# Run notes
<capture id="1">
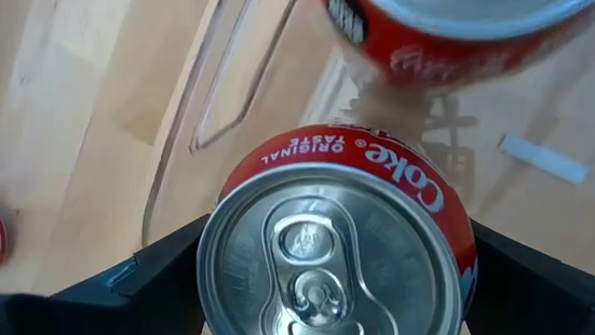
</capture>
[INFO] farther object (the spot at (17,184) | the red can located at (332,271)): the spot at (17,184)
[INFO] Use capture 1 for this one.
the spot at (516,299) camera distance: 7.2 centimetres
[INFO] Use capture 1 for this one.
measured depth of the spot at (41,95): 22.1 centimetres
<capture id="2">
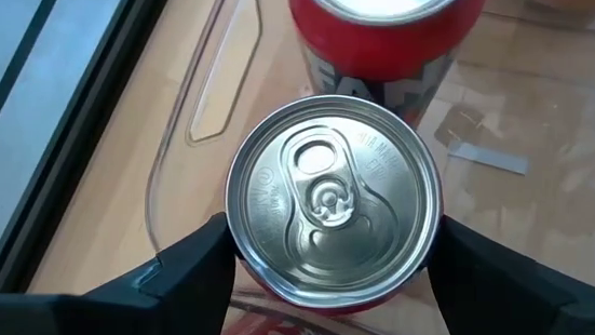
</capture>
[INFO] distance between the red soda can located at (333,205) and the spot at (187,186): 16.4 centimetres
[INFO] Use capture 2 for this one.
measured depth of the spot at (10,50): 140.7 centimetres
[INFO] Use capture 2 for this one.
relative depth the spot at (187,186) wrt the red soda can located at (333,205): 14.2 centimetres
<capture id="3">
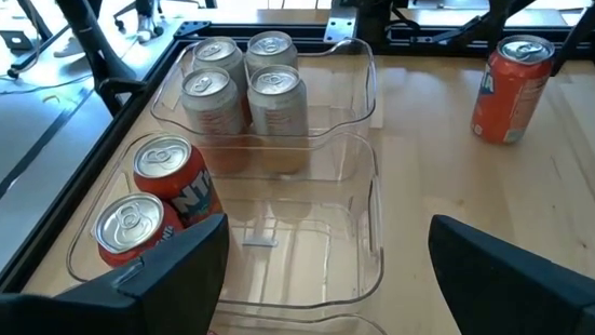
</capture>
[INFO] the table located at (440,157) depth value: 46.6 centimetres
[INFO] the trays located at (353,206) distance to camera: 41.9 centimetres
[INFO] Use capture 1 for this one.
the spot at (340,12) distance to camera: 6.7 centimetres
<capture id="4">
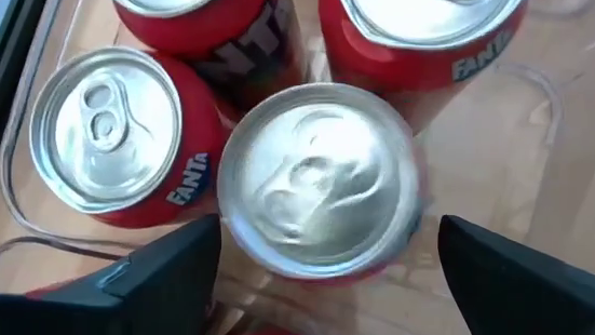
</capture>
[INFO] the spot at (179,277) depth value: 7.7 centimetres
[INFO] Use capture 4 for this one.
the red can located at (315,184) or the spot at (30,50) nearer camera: the red can located at (315,184)
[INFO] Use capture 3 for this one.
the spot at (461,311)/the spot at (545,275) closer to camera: the spot at (545,275)
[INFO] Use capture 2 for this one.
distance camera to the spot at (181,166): 23.2 centimetres
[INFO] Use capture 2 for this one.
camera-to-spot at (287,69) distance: 23.5 centimetres
